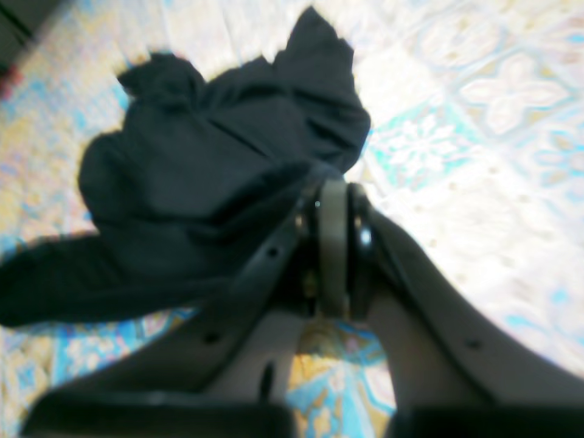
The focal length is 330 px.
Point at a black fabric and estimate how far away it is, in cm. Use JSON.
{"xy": [191, 180], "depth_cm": 31.9}
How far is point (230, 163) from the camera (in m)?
0.318
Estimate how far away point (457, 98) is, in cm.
29.7
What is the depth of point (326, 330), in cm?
25.6
